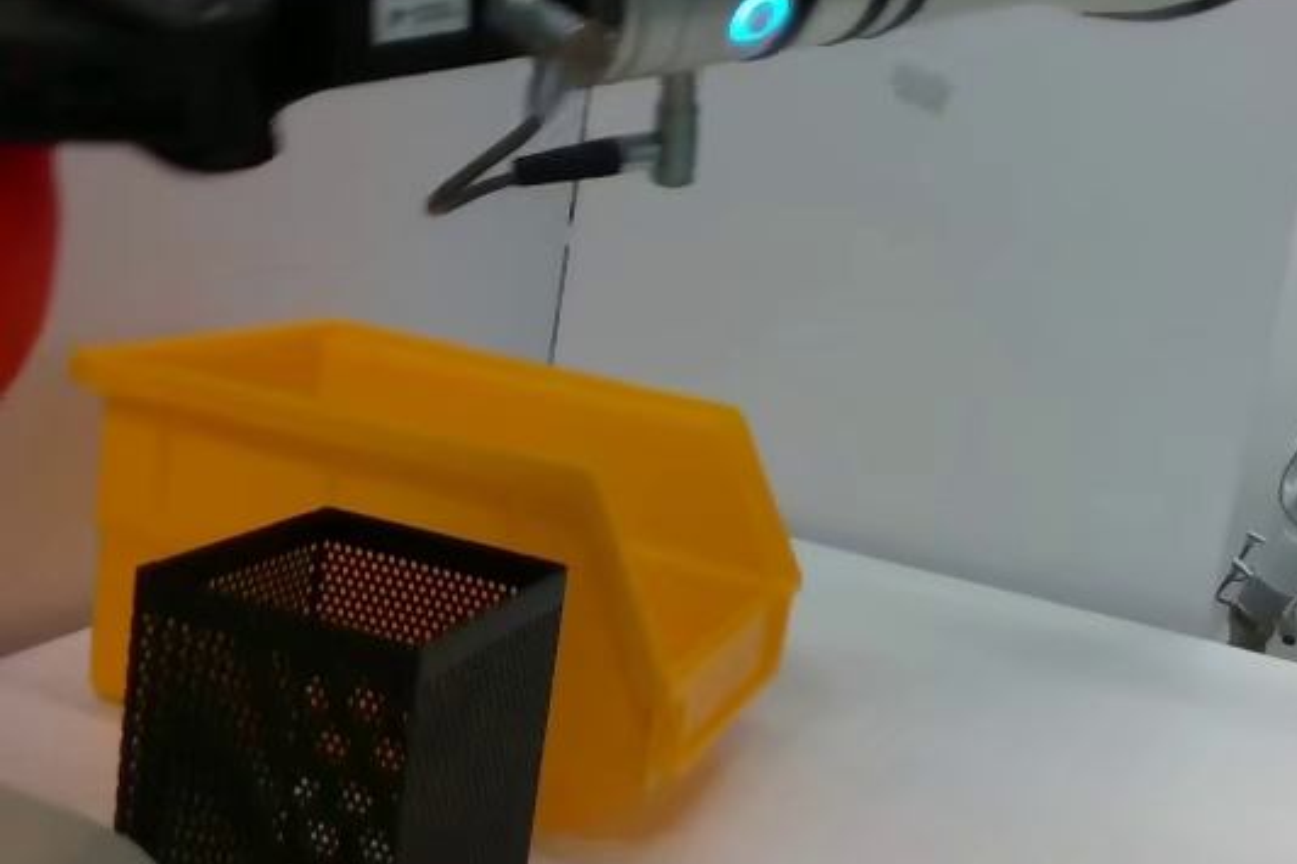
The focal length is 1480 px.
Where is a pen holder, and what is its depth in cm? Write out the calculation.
Position in the image: (344, 750)
Endpoints: (125, 711), (544, 747)
Size in the image = √((544 - 125)² + (747 - 711)²) = 421 px
Physical size ≈ 9.5 cm
Distance = focal length · physical size / size in the image = 1480 · 9.5 / 421 = 33.4 cm
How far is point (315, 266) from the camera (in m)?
0.665
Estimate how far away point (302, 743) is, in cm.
31.3
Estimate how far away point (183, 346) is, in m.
0.511
